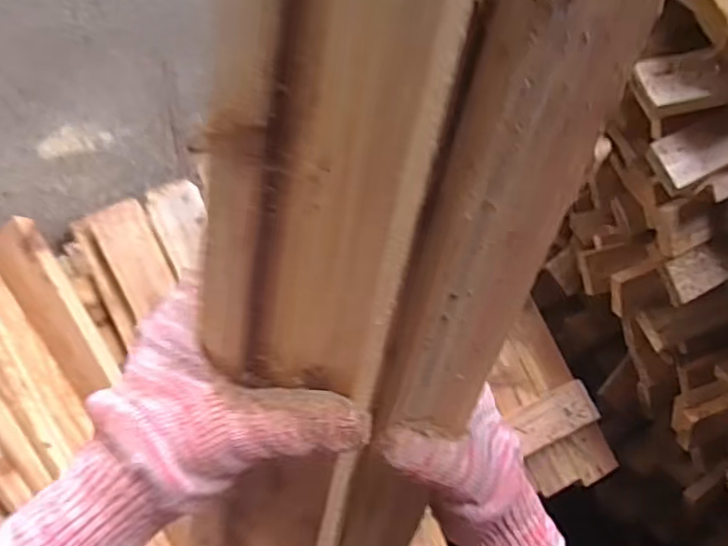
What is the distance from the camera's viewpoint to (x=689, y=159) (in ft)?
1.911

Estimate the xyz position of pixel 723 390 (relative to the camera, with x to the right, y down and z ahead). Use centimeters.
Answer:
(42.7, 13.9, 70.5)

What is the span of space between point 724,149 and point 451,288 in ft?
1.548

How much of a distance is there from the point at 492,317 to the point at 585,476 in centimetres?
57.6

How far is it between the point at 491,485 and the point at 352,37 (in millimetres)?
238

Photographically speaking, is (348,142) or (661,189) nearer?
(348,142)

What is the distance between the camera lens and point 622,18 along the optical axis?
0.205m

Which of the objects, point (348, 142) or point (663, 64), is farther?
point (663, 64)

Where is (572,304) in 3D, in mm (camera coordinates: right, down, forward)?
(324, 48, 963)

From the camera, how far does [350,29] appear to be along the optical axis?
0.202 meters

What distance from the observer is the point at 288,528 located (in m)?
0.332

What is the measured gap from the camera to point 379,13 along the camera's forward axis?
19.5 cm

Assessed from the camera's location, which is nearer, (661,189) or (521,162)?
(521,162)

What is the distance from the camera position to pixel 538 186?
9.46 inches

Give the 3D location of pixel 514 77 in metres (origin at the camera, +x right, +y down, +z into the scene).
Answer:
(0.049, -0.061, 0.205)

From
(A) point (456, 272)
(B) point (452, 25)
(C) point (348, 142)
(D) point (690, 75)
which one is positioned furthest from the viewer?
(D) point (690, 75)

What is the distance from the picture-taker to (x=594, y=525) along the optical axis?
1.320 m

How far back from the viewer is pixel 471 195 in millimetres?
232

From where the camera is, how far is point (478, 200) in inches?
9.21

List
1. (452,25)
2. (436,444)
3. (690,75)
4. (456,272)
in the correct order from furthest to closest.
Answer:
(690,75) > (436,444) > (456,272) > (452,25)

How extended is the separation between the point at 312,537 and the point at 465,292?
15.1 centimetres

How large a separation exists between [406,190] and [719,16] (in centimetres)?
45.8

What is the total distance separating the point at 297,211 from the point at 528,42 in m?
0.098
